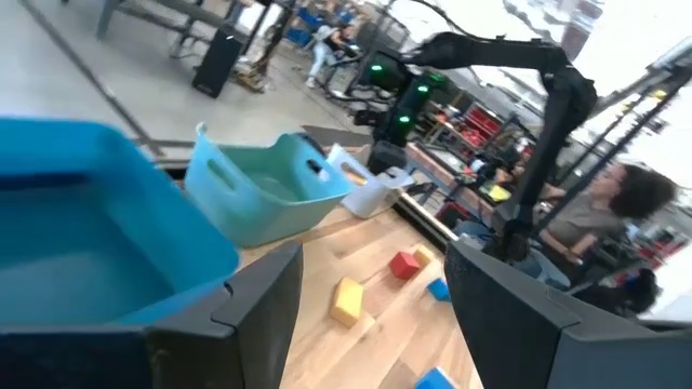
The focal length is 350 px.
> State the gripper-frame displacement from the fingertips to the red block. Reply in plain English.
Looks like 0.074 m to the right, 0.225 m down and 0.370 m forward.
